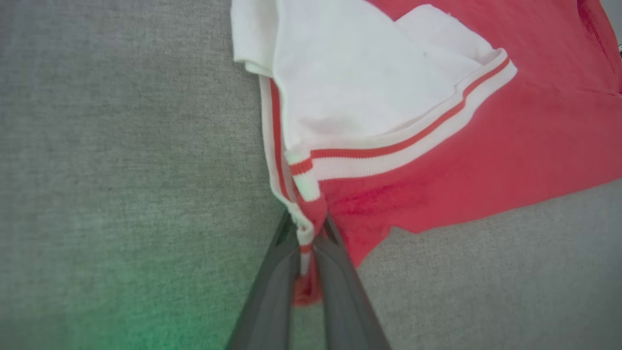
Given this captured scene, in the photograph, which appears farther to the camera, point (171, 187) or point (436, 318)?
point (436, 318)

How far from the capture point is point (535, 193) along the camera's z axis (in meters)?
0.132

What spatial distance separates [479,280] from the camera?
4.54 inches

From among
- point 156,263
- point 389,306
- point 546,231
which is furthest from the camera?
point 546,231

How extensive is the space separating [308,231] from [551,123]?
17.8 cm

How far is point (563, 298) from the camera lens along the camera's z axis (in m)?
0.137

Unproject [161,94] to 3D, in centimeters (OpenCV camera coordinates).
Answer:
(-5.5, -2.6, 8.7)

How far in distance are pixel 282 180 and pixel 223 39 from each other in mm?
65

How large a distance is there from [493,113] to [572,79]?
10.5 centimetres

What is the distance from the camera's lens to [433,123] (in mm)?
100

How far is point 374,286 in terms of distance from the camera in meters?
0.098

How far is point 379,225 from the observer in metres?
0.095

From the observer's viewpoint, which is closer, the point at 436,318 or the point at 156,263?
the point at 156,263

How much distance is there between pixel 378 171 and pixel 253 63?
0.064 m

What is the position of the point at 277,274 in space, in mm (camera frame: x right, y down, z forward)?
(-9, 29, 63)

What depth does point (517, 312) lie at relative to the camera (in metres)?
0.122

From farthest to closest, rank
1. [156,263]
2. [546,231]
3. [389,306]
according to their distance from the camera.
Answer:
[546,231] > [389,306] > [156,263]

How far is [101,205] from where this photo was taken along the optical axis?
75 mm

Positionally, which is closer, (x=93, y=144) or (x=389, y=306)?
(x=93, y=144)

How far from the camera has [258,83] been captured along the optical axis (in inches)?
3.87

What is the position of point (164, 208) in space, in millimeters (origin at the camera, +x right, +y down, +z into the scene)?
(-49, 15, 79)

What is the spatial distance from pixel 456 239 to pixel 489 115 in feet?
0.230
